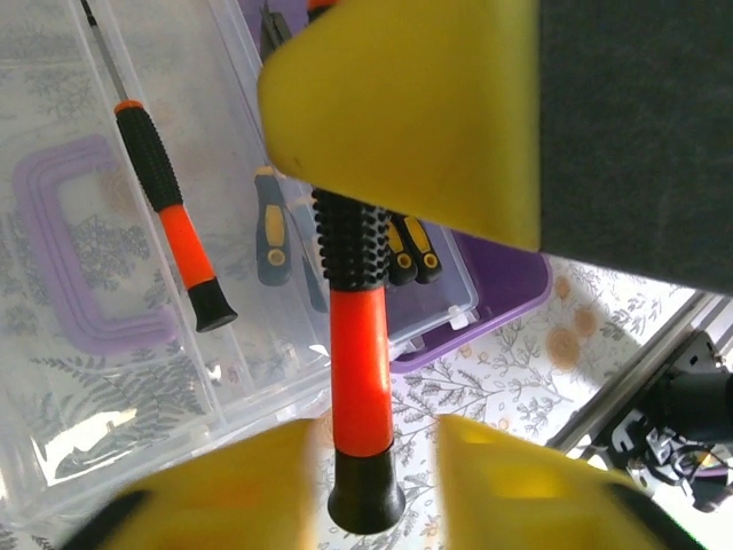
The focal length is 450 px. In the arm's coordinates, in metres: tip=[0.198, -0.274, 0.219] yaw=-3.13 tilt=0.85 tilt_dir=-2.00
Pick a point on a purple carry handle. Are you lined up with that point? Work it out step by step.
Purple carry handle: at (39, 174)
Spot straight below the gripper: (379, 439)
Offset right in the picture ≈ -0.121 m
Offset up in the picture ≈ 0.139 m
Picture right, in the arm's axes = (cos(yaw), sin(yaw)) = (cos(-3.13), sin(-3.13)) = (-1.000, -0.012)
Picture up, in the arm's axes = (-sin(yaw), cos(yaw)) = (0.012, -1.000)
Move = offset right · picture right + offset up · picture up = -0.121 · (-1.000, -0.012) + 0.139 · (0.012, -1.000) = (0.123, -0.138) m
Goal = tip + move = (0.198, -0.274) + (0.123, -0.138) = (0.321, -0.412) m
Length of the move = √(0.123² + (-0.138)²) = 0.185 m
Lined up (within 0.02 m)? 0.185 ≥ 0.02, so no
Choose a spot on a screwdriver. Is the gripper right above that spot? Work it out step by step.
Screwdriver: at (149, 157)
Spot straight below the gripper: (379, 439)
Offset right in the picture ≈ -0.057 m
Offset up in the picture ≈ 0.100 m
Picture right, in the arm's axes = (cos(yaw), sin(yaw)) = (cos(-3.13), sin(-3.13)) = (-1.000, -0.012)
Picture up, in the arm's axes = (-sin(yaw), cos(yaw)) = (0.012, -1.000)
Move = offset right · picture right + offset up · picture up = -0.057 · (-1.000, -0.012) + 0.100 · (0.012, -1.000) = (0.058, -0.099) m
Goal = tip + move = (0.198, -0.274) + (0.058, -0.099) = (0.256, -0.373) m
Length of the move = √(0.058² + (-0.099)²) = 0.115 m
Lined up (within 0.02 m)? 0.115 ≥ 0.02, so no
